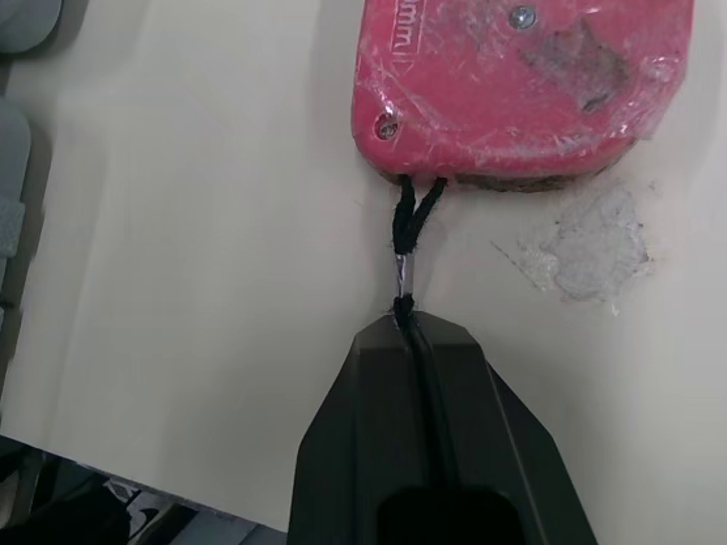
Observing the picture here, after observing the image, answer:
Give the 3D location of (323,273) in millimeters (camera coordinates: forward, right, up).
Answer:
(108, -8, 0)

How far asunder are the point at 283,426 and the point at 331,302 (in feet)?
0.09

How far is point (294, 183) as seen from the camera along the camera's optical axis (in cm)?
11.2

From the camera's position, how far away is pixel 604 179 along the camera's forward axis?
0.10m

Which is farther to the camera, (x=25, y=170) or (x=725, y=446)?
(x=25, y=170)

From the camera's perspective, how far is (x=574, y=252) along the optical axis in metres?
0.10

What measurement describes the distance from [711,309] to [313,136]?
0.276ft

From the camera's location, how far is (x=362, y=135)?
3.72 inches

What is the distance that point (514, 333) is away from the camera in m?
0.10

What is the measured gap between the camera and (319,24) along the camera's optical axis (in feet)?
0.38

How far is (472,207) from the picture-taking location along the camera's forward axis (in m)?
0.10

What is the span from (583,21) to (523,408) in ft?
0.21

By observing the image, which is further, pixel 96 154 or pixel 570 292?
pixel 96 154

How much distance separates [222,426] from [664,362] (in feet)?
0.29

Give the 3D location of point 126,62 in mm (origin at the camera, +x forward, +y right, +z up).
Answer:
(124, -58, 51)

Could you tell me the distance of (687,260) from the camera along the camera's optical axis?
3.68 inches

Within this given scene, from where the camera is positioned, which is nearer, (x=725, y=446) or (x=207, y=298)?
(x=725, y=446)
